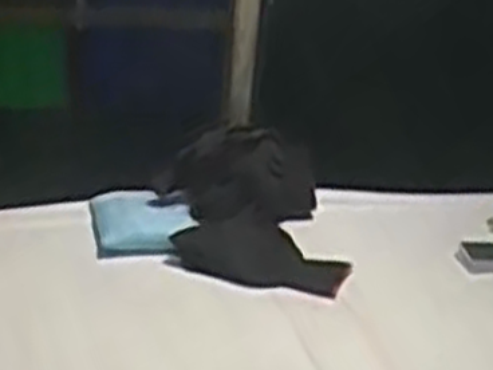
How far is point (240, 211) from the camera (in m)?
1.141
